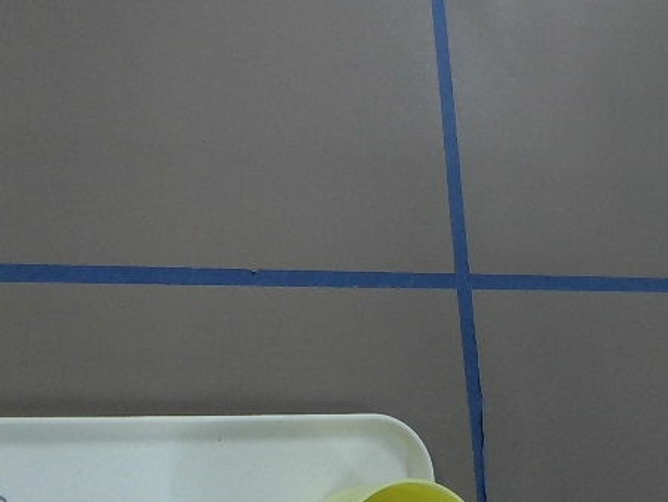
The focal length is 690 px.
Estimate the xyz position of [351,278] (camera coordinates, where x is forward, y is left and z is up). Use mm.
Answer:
(414, -10, -16)

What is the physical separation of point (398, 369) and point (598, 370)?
0.451 feet

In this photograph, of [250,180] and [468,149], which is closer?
[250,180]

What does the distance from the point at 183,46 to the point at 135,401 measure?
0.211 m

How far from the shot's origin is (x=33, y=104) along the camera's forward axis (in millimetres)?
385

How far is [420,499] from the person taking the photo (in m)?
0.331

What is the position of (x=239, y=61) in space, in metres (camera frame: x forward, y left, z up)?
(0.427, 0.059, 0.119)

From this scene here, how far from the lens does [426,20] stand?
47.6cm

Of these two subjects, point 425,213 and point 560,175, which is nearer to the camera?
point 425,213

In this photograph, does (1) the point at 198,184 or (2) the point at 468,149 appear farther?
(2) the point at 468,149

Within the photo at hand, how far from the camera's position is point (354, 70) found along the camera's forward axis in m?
0.449

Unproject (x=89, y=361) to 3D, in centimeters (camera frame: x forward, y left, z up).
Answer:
(36.2, 12.7, -5.7)

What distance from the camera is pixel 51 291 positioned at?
1.197 ft

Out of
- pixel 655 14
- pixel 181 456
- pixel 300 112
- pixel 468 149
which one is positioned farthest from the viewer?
pixel 655 14

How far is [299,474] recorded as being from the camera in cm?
37.8

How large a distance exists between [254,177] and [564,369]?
229 mm

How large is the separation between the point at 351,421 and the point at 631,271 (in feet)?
0.744

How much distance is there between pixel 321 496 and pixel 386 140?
0.218 metres

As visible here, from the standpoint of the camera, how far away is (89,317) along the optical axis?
0.367 m

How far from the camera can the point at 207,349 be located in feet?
1.249

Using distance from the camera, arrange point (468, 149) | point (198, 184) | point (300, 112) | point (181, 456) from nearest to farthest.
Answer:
1. point (181, 456)
2. point (198, 184)
3. point (300, 112)
4. point (468, 149)

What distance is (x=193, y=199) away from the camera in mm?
398

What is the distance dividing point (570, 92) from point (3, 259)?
0.388 m
